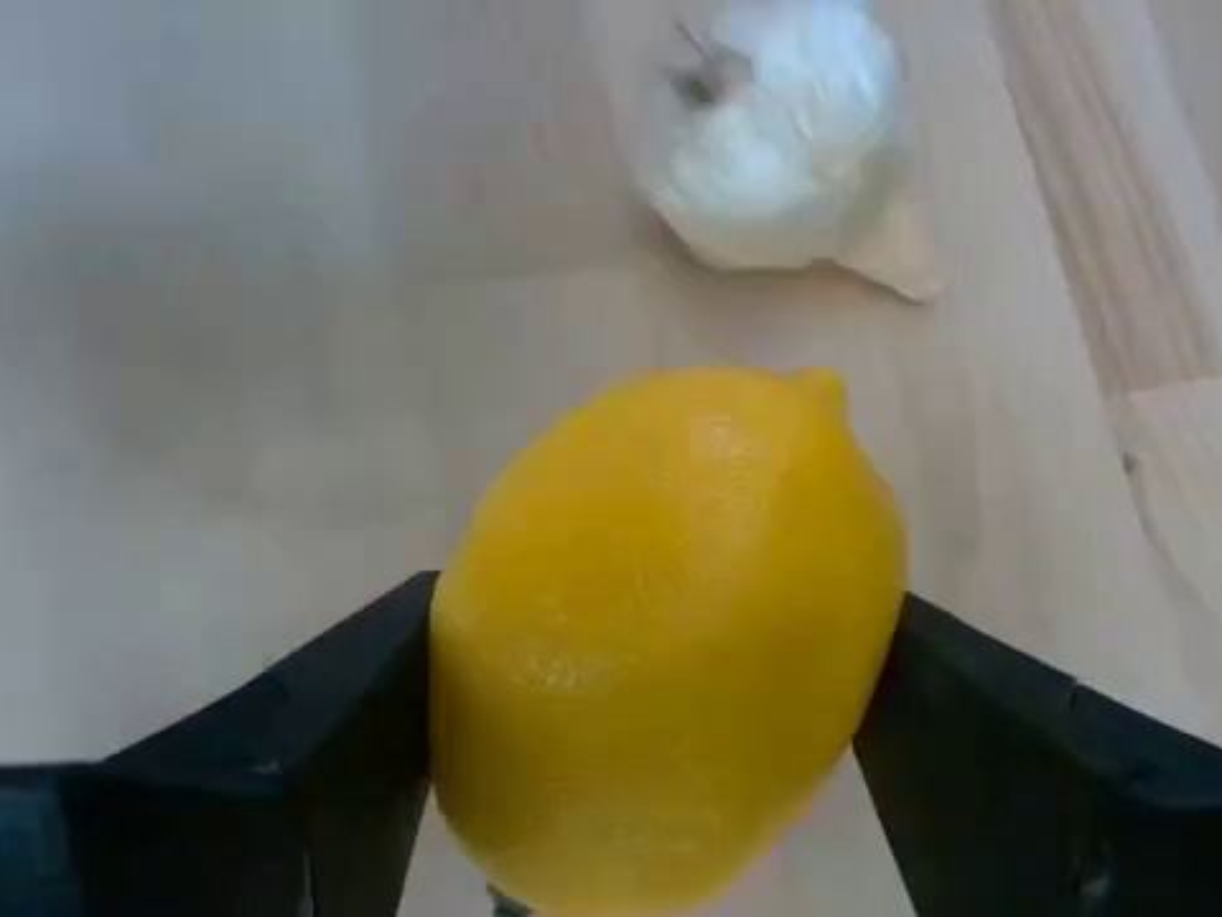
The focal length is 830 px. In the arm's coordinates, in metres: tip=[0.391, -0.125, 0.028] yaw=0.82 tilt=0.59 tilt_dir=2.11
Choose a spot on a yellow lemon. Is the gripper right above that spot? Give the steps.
Yellow lemon: at (658, 640)
Spot straight below the gripper: (651, 610)
Offset right in the picture ≈ -0.008 m
Offset up in the picture ≈ -0.005 m
Picture right, in the arm's axes = (cos(yaw), sin(yaw)) = (cos(0.82), sin(0.82)) = (0.682, 0.731)
Picture up, in the arm's axes = (-sin(yaw), cos(yaw)) = (-0.731, 0.682)
Move = offset right × picture right + offset up × picture up = -0.008 × (0.682, 0.731) + (-0.005) × (-0.731, 0.682) = (-0.002, -0.009) m
New position = tip + move = (0.391, -0.125) + (-0.002, -0.009) = (0.389, -0.134) m
Distance to move = √((-0.002)² + (-0.009)²) = 0.009 m
Lined up (within 0.02 m)? 0.009 < 0.02, so yes
